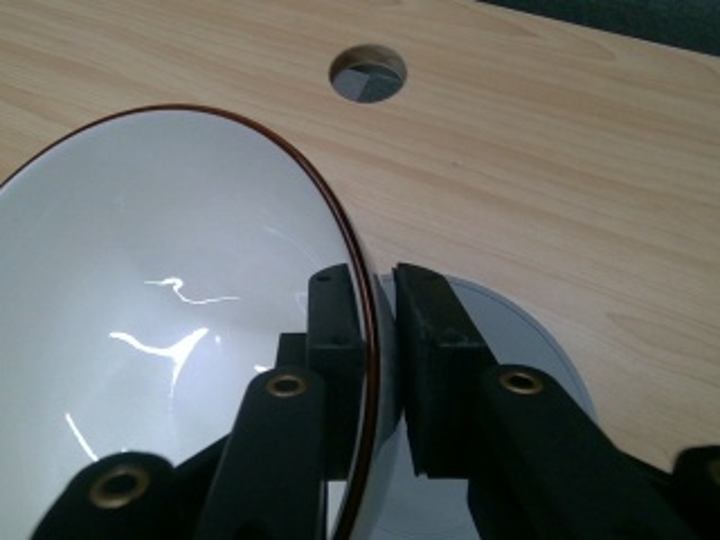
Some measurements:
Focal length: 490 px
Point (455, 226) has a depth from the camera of 270 millimeters.
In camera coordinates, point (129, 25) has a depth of 332 millimeters.
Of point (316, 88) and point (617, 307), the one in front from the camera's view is point (617, 307).
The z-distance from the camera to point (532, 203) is 276 millimeters.
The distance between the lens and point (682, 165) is 286 millimeters.
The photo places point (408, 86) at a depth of 309 millimeters.
